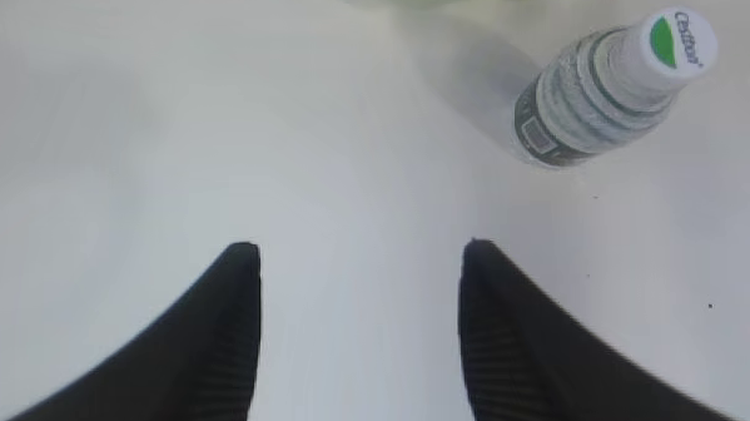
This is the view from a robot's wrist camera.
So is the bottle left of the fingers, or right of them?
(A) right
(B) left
A
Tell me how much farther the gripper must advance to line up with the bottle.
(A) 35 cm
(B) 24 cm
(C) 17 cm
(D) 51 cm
C
